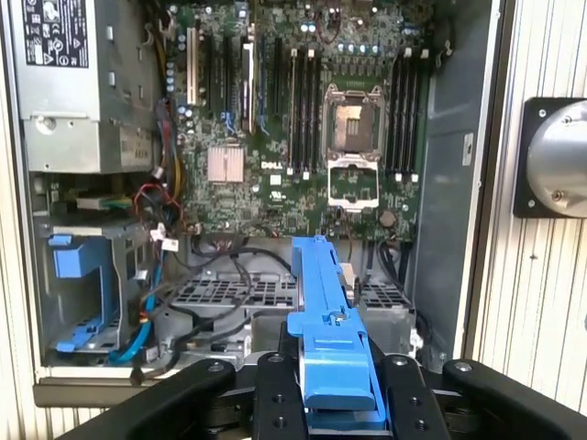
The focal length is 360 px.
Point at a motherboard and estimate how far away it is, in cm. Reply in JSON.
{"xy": [298, 98], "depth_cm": 44.0}
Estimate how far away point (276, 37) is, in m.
0.430
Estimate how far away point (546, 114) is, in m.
0.466
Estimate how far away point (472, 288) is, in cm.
33.3
